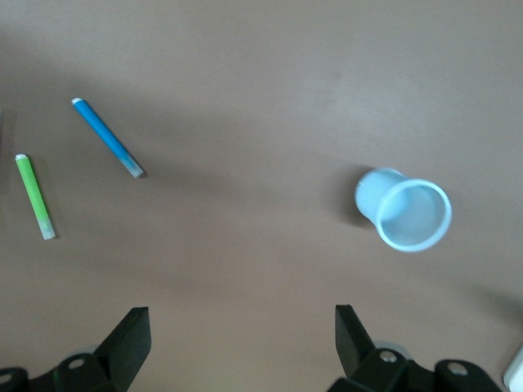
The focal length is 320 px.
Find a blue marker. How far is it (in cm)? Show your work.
Pixel: (108, 137)
Edges: (75, 98), (141, 176)
Size in the image = √((141 − 75)² + (176 − 98)²) = 102 px
Physical size ≈ 13.4 cm
Depth = focal length × physical size / size in the image = 320 × 13.4 / 102 = 42.0 cm
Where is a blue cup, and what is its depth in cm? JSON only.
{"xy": [404, 211], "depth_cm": 46.5}
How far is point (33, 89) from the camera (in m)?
0.436
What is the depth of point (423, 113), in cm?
43.5
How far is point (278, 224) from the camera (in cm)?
48.4
